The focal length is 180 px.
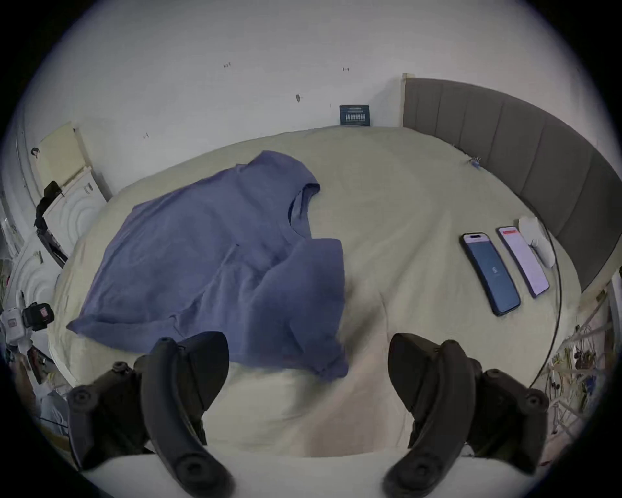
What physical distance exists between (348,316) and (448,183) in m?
0.389

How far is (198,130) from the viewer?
0.778 metres

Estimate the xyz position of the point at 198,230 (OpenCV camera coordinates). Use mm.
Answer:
(-213, -36, 306)

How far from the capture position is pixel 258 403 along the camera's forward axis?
137 millimetres

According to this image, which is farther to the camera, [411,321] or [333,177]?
[333,177]

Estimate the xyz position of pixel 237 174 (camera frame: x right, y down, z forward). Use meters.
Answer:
(-0.176, -0.178, 0.392)

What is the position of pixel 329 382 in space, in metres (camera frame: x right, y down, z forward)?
(0.018, 0.128, 0.147)

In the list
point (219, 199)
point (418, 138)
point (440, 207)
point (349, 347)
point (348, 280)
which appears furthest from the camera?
point (418, 138)

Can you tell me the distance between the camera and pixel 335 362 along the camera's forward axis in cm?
15.0

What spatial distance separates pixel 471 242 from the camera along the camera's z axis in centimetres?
22.8

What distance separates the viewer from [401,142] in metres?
0.546

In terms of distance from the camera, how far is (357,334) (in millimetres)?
178

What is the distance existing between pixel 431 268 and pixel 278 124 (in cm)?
101.0

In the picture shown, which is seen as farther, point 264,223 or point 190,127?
point 190,127

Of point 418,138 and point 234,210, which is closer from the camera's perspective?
point 234,210

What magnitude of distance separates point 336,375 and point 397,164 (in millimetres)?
475

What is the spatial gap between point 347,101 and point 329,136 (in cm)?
39.9

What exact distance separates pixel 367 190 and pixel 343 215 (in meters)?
0.095

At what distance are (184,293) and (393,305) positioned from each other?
0.920 feet

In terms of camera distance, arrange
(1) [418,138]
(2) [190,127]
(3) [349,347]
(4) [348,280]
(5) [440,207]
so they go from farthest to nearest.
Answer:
1. (2) [190,127]
2. (1) [418,138]
3. (5) [440,207]
4. (4) [348,280]
5. (3) [349,347]

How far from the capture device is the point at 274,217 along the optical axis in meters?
0.303

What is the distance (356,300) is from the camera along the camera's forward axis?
0.205 metres

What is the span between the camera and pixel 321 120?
2.814ft
